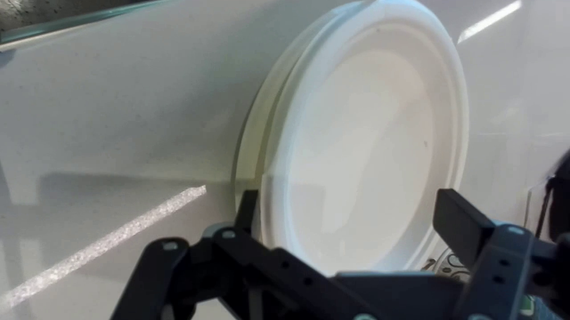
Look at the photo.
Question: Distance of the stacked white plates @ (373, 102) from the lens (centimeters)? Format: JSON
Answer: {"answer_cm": 23.1}

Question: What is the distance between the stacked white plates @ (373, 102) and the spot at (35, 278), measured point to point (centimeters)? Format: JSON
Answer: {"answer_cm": 21.8}

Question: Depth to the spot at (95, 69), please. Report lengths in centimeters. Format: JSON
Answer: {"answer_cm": 14.7}

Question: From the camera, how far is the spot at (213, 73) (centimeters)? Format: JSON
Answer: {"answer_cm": 17.5}

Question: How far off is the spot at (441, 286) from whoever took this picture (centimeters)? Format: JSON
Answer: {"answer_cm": 9.1}

